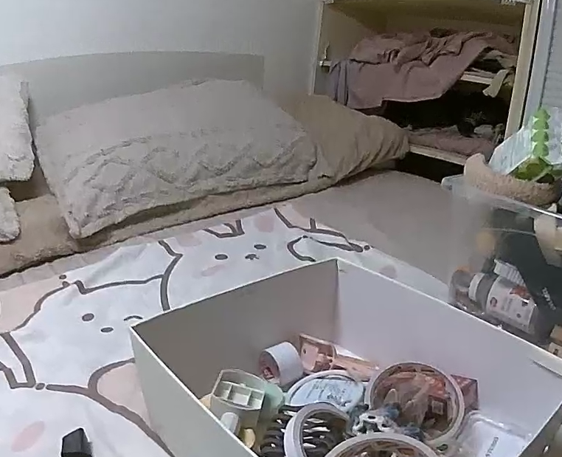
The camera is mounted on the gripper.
Input: Can you tell how far the spot at pixel 515,443 is from the camera? Round it.
Output: About 0.3 m.
Input: What's farther from the viewpoint: the spot at pixel 140,56 or the spot at pixel 217,275?
Output: The spot at pixel 140,56.
Input: Pick the farther one: the spot at pixel 408,365 or the spot at pixel 235,20.
Output: The spot at pixel 235,20.
Input: I'd like the distance from the camera to the spot at pixel 149,33. Round it.
Output: About 1.3 m.
Input: What depth would a depth sensor at the camera report for the spot at pixel 394,17? Round it.
Output: About 1.7 m.
Input: How distant is the spot at pixel 140,56 from the spot at pixel 217,275? Round it.
Output: About 0.9 m.
